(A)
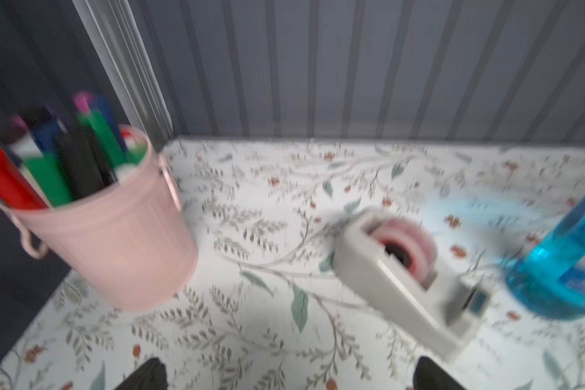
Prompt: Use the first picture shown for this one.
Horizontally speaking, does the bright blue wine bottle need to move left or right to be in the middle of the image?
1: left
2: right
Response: 1

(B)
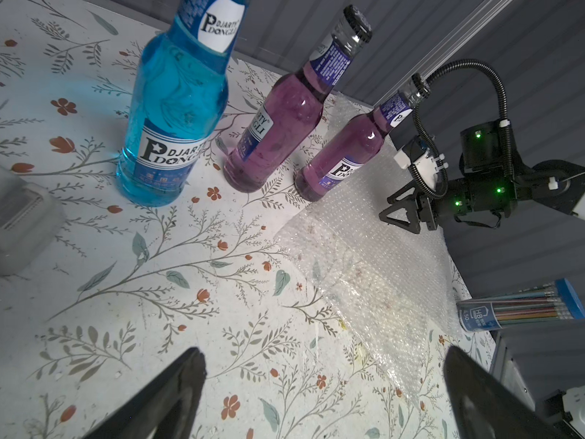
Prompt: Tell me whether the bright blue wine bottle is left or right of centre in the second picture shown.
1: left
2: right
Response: 1

